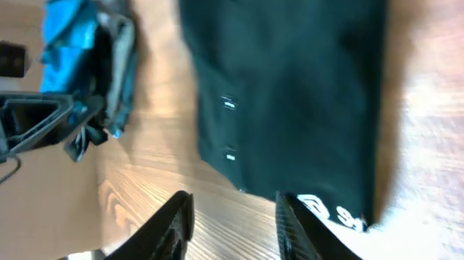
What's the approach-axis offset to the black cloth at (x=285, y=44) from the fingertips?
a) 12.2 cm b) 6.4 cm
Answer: a)
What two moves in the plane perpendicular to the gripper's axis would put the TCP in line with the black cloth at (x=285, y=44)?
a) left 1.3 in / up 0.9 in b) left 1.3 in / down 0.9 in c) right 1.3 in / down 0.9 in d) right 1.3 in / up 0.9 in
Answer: d)
